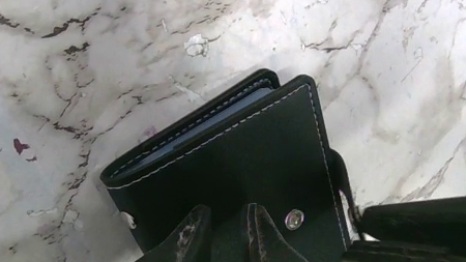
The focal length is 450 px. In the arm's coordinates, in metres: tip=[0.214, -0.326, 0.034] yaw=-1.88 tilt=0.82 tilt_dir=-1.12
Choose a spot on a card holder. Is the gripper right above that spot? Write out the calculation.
Card holder: at (244, 152)
Spot straight below the gripper: (194, 193)
Offset right in the picture ≈ 0.011 m
Offset up in the picture ≈ 0.017 m
Picture right, in the arm's axes = (cos(yaw), sin(yaw)) = (cos(-1.88), sin(-1.88)) = (-0.304, -0.953)
Picture up, in the arm's axes = (-sin(yaw), cos(yaw)) = (0.953, -0.304)
Move = offset right × picture right + offset up × picture up = 0.011 × (-0.304, -0.953) + 0.017 × (0.953, -0.304) = (0.013, -0.016) m
New position = tip + move = (0.214, -0.326) + (0.013, -0.016) = (0.227, -0.342) m
Length of the move = √(0.013² + (-0.016)²) = 0.021 m
Lined up (within 0.02 m)? 0.021 ≥ 0.02, so no
